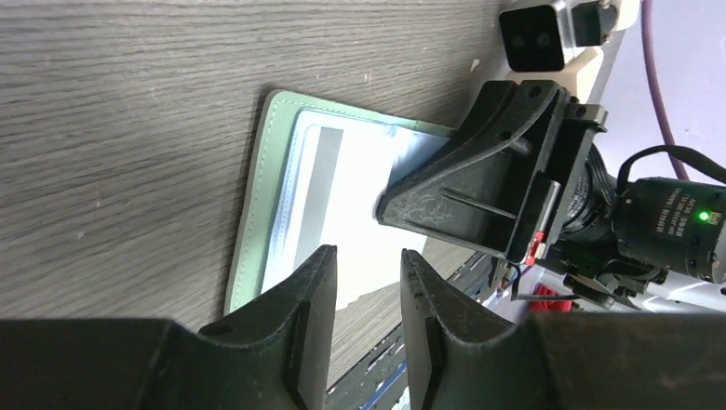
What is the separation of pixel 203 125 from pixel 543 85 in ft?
0.574

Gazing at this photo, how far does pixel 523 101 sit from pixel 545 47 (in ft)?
0.161

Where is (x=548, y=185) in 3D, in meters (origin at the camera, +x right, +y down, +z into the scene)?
(0.099, -0.010, 0.211)

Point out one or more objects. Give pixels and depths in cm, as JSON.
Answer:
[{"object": "card holder", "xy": [281, 181], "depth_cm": 15.6}]

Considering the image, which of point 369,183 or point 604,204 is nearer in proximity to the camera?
point 369,183

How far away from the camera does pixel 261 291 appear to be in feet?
0.560

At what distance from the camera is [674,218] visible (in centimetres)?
22.6

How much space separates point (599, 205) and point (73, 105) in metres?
0.278

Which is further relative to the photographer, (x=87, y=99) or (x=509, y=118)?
(x=509, y=118)

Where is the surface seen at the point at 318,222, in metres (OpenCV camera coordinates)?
(-0.020, 0.008, 0.183)

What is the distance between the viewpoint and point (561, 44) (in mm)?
227

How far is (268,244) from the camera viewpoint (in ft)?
0.539

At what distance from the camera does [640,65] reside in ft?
1.995

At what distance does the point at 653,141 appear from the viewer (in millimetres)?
633

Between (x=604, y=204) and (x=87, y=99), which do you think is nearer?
(x=87, y=99)

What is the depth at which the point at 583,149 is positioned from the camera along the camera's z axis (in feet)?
0.702

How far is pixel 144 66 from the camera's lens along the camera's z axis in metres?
0.104

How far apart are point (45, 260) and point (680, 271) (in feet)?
0.979
